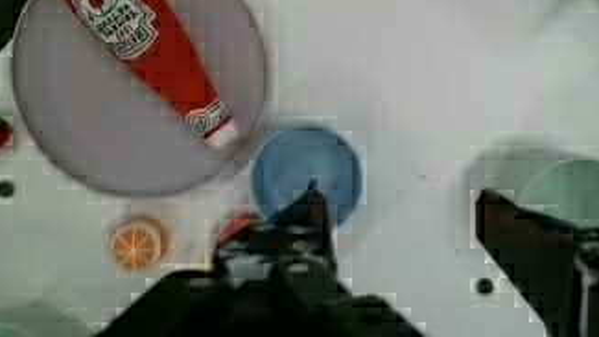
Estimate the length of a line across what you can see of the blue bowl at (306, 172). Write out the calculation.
Physical size ≈ 10.6 cm
Edge pixels: (252, 165), (361, 182)
Size in the image = √((361 - 252)² + (182 - 165)²) = 110 px
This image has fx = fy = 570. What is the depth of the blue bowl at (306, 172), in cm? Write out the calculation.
Depth = focal length · physical size / size in the image = 570 · 10.6 / 110 = 54.9 cm
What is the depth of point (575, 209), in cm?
56.4
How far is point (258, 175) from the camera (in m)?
0.542
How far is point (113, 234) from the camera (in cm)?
53.6
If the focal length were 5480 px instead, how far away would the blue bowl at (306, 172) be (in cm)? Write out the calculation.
Depth = focal length · physical size / size in the image = 5480 · 10.6 / 110 = 528.1 cm
